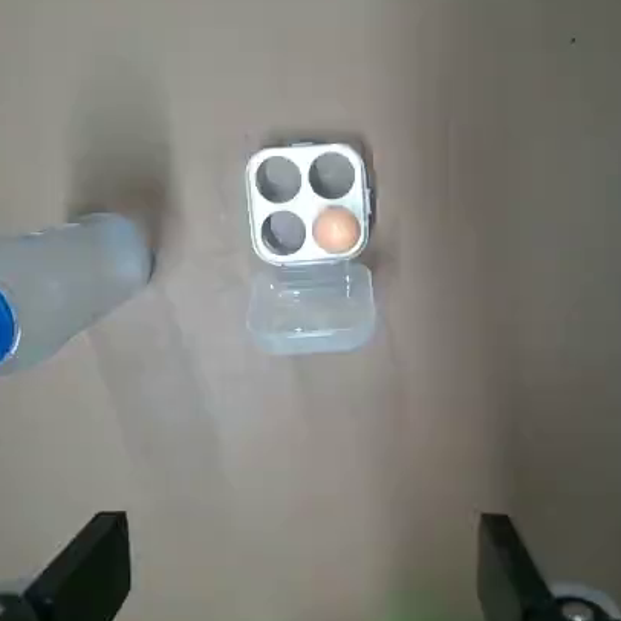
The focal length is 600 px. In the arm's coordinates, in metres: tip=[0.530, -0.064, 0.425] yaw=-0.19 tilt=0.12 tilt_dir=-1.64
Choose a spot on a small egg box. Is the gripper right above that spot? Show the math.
Small egg box: pixel (294, 182)
Spot straight below the gripper: (330, 281)
Error right in the picture ≈ -0.032 m
Error up in the picture ≈ 0.085 m
Picture right, in the arm's axes = (cos(yaw), sin(yaw)) = (cos(-0.19), sin(-0.19)) = (0.982, -0.189)
Picture up, in the arm's axes = (-sin(yaw), cos(yaw)) = (0.189, 0.982)
Move = error right * picture right + error up * picture up = -0.032 * (0.982, -0.189) + 0.085 * (0.189, 0.982) = (-0.015, 0.090) m
Goal = tip + move = (0.530, -0.064) + (-0.015, 0.090) = (0.515, 0.026) m
Distance to move = sqrt((-0.015)^2 + 0.090^2) = 0.091 m
Lined up (within 0.02 m)? 0.091 >= 0.02, so no
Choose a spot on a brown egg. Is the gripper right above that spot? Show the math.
Brown egg: pixel (334, 228)
Spot straight below the gripper: (330, 281)
Error right in the picture ≈ 0.003 m
Error up in the picture ≈ 0.046 m
Picture right, in the arm's axes = (cos(yaw), sin(yaw)) = (cos(-0.19), sin(-0.19)) = (0.982, -0.189)
Picture up, in the arm's axes = (-sin(yaw), cos(yaw)) = (0.189, 0.982)
Move = error right * picture right + error up * picture up = 0.003 * (0.982, -0.189) + 0.046 * (0.189, 0.982) = (0.012, 0.045) m
Goal = tip + move = (0.530, -0.064) + (0.012, 0.045) = (0.542, -0.019) m
Distance to move = sqrt(0.012^2 + 0.045^2) = 0.047 m
Lined up (within 0.02 m)? 0.047 >= 0.02, so no
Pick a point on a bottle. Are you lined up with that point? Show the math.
Bottle: pixel (2, 302)
Spot straight below the gripper: (330, 281)
Error right in the picture ≈ -0.189 m
Error up in the picture ≈ 0.019 m, after correcting for the viewing angle (in raw pixels, the point is below the landing spot)
Picture right, in the arm's axes = (cos(yaw), sin(yaw)) = (cos(-0.19), sin(-0.19)) = (0.982, -0.189)
Picture up, in the arm's axes = (-sin(yaw), cos(yaw)) = (0.189, 0.982)
Move = error right * picture right + error up * picture up = -0.189 * (0.982, -0.189) + 0.019 * (0.189, 0.982) = (-0.182, 0.054) m
Goal = tip + move = (0.530, -0.064) + (-0.182, 0.054) = (0.348, -0.010) m
Distance to move = sqrt((-0.182)^2 + 0.054^2) = 0.190 m
Lined up (within 0.02 m)? 0.190 >= 0.02, so no
